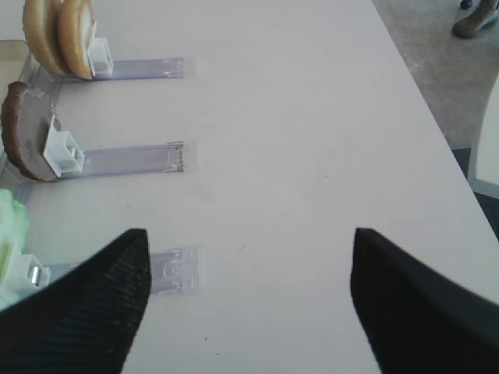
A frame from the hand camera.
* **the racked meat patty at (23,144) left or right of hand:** Left
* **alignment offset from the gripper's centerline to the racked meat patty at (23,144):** Left: 186 mm and down: 25 mm
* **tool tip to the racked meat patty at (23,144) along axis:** 199 mm
